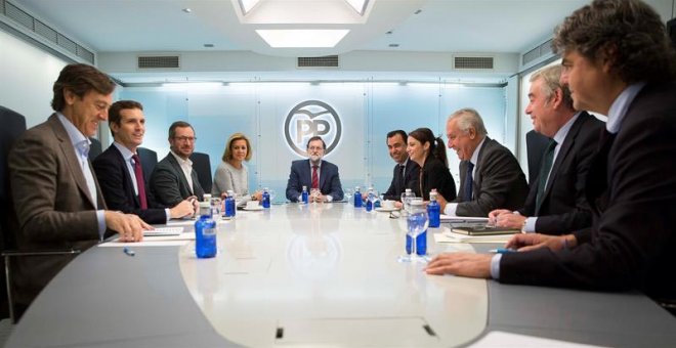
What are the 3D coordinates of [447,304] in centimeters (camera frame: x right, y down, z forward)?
(26, 31, 102)

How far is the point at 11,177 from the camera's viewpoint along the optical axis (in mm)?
1771

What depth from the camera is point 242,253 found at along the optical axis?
159 cm

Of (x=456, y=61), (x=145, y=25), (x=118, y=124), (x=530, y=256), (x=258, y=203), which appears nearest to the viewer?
(x=530, y=256)

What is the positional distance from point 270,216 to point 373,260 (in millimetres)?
1449

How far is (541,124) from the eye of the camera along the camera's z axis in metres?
2.15

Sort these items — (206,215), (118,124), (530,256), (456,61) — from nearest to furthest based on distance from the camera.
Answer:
(530,256), (206,215), (118,124), (456,61)

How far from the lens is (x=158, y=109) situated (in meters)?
6.87

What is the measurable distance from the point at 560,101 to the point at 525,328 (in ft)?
4.99

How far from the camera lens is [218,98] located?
6926 mm

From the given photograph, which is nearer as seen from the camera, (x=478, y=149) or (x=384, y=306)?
(x=384, y=306)

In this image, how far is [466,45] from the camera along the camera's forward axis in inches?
235

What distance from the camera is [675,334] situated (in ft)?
2.81

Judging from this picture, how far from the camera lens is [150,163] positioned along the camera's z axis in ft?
12.7

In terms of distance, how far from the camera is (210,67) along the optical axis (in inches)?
243

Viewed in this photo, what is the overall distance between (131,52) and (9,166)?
494cm

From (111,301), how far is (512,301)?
98 centimetres

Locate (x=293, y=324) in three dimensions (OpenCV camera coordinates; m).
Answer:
(-0.09, 0.32, 0.91)

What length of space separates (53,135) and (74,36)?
4.31 m

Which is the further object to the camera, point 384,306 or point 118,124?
point 118,124

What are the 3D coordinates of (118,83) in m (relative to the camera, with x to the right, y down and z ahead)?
(-3.44, -1.42, 6.68)

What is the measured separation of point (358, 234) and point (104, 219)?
43.1 inches

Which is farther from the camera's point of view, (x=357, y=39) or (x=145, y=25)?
(x=145, y=25)
